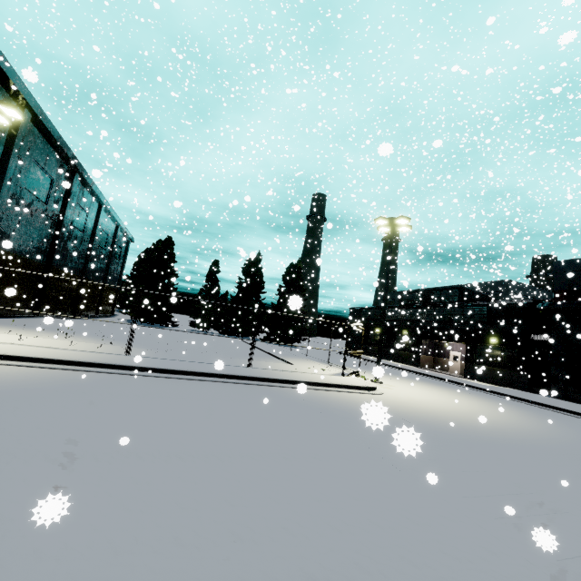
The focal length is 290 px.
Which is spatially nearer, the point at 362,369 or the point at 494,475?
the point at 494,475

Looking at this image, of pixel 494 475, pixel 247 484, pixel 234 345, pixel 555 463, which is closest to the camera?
pixel 247 484

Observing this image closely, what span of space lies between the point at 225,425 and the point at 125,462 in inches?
101

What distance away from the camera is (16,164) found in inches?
824

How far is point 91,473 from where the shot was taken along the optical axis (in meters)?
4.21

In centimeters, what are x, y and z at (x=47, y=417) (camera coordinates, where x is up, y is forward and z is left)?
(-257, 590, 493)

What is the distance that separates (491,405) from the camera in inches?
622

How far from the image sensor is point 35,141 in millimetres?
23422

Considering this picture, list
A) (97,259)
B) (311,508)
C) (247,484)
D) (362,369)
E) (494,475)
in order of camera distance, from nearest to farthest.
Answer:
1. (311,508)
2. (247,484)
3. (494,475)
4. (362,369)
5. (97,259)

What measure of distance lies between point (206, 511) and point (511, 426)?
12.6 meters

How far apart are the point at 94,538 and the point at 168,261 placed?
4956 cm

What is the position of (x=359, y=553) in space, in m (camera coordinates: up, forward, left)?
(-3.08, 3.40, -0.80)

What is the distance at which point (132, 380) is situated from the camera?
978 centimetres

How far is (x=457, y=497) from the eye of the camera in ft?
16.6

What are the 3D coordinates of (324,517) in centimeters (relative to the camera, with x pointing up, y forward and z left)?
(-311, 397, -46)

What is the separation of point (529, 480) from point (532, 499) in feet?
3.79

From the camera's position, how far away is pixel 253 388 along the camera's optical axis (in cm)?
1139

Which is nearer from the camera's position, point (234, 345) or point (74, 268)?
point (234, 345)

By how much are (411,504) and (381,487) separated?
1.77 feet

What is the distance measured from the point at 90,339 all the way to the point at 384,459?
1830 cm

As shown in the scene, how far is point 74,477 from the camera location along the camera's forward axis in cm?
404

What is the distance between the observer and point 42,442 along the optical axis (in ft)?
16.0

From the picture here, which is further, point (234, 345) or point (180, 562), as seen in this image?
point (234, 345)
